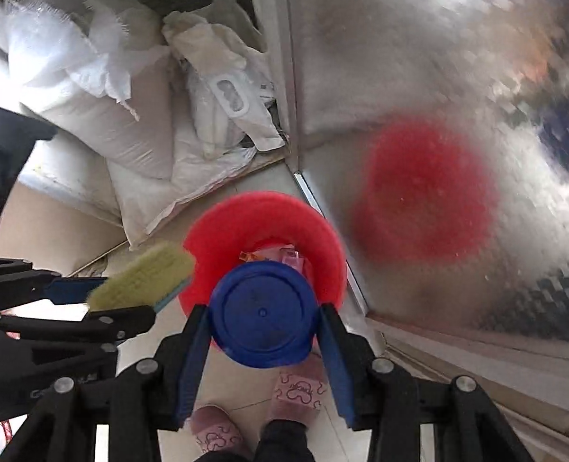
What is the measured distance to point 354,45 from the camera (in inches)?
5.94

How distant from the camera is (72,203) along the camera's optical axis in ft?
1.138

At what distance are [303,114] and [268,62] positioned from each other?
78mm

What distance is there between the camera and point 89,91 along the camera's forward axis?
0.814 ft

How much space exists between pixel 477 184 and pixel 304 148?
0.319m

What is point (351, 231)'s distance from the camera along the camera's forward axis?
388 millimetres

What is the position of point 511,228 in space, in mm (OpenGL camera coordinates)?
(100, 2, -99)

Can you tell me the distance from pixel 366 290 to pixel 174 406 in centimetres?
41.4

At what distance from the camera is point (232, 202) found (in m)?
0.365

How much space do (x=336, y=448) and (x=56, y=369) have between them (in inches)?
25.12

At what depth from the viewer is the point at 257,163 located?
21.42 inches

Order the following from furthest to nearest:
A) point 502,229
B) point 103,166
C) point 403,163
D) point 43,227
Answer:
point 103,166
point 43,227
point 403,163
point 502,229

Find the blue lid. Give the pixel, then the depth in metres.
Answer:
[263, 312], 0.111 metres

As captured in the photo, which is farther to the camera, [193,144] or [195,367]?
[193,144]

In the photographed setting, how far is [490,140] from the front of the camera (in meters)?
0.092

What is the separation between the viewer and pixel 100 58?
22.4 centimetres

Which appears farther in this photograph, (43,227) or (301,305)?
(43,227)

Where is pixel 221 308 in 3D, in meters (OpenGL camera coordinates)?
(-0.025, -0.031, -0.110)
